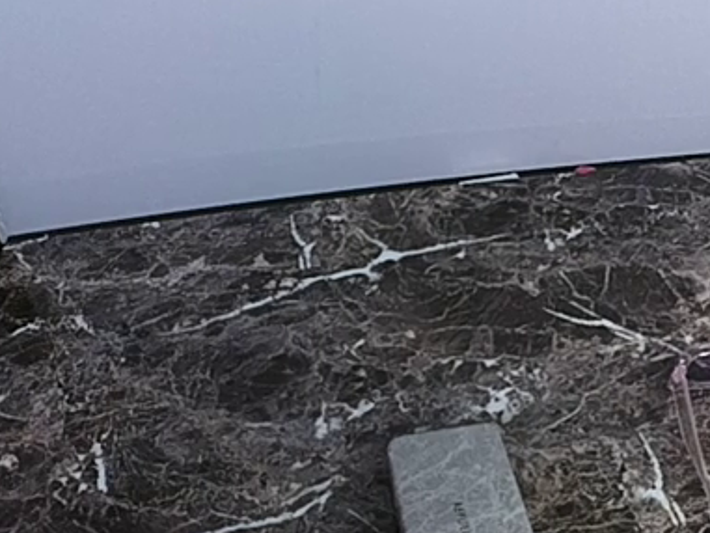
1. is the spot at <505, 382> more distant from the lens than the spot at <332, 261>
nope
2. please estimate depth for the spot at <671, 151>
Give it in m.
0.64 m
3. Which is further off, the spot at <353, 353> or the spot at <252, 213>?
the spot at <252, 213>
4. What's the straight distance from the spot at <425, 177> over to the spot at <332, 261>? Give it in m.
0.16 m
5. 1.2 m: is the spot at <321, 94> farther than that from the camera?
nope
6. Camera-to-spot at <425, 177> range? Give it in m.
0.62 m
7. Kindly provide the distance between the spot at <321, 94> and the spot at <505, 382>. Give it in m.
0.29 m
